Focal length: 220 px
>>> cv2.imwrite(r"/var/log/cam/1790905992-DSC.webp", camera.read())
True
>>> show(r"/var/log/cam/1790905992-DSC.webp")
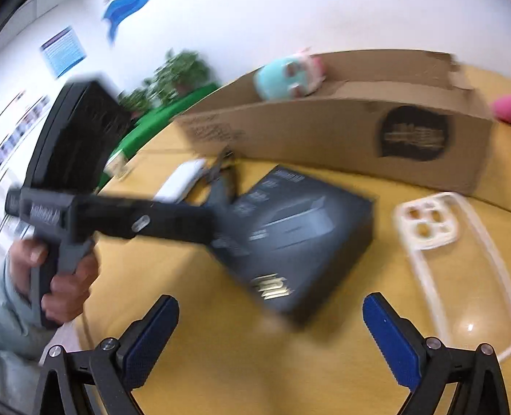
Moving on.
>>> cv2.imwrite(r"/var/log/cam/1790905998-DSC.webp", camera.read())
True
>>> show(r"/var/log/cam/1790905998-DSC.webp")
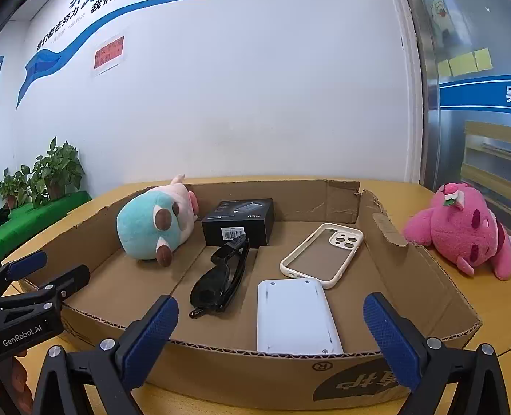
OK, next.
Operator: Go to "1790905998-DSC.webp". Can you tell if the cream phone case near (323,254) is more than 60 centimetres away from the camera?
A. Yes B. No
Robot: B. No
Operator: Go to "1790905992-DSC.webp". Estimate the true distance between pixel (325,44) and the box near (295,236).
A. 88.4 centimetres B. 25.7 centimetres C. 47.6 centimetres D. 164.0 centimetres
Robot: A. 88.4 centimetres
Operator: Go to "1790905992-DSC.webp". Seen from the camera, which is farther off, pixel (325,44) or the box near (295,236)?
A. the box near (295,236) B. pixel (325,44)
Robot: B. pixel (325,44)
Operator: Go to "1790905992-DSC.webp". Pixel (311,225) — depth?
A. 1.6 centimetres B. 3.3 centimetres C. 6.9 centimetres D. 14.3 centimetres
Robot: D. 14.3 centimetres
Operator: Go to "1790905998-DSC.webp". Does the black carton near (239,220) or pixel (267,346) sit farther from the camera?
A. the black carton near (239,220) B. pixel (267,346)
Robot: A. the black carton near (239,220)
